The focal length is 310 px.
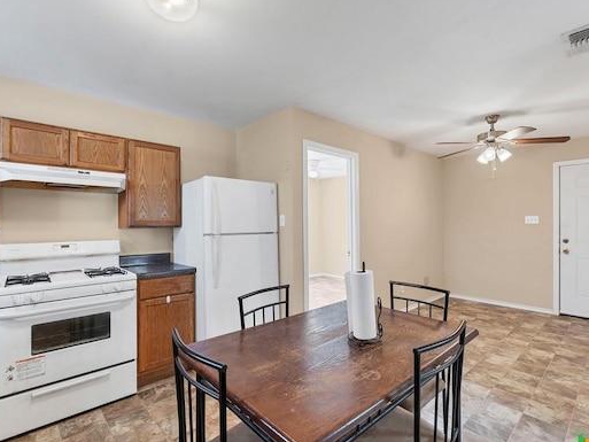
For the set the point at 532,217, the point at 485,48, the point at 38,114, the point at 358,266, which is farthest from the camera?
the point at 532,217

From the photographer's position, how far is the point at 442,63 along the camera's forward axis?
226 centimetres

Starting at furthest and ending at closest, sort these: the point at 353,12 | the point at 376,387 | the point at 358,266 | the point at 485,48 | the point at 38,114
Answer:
the point at 358,266, the point at 38,114, the point at 485,48, the point at 353,12, the point at 376,387

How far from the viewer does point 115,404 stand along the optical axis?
234 cm

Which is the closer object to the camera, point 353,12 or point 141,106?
point 353,12

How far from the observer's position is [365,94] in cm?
282

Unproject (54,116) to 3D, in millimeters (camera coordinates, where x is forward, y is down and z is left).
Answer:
(2680, -874, 2005)

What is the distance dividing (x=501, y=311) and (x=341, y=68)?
4172mm

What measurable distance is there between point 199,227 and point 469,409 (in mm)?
2549

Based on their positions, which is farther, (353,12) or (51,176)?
(51,176)

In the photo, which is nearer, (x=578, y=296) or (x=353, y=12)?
(x=353, y=12)

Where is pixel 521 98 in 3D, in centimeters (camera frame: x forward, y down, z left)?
(282, -113, -211)

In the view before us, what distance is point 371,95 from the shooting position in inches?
112

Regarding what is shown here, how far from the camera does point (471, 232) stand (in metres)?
5.04

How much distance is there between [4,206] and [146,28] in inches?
71.4

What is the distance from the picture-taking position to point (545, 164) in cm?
428

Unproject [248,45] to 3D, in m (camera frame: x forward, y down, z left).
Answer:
(2.05, -1.15, 0.30)

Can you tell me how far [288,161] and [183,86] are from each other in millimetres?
1118

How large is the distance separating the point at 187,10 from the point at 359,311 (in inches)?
66.4

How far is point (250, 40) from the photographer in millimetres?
1998

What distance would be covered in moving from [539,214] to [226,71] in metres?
4.60

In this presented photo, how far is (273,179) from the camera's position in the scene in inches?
129

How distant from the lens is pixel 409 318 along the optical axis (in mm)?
1798
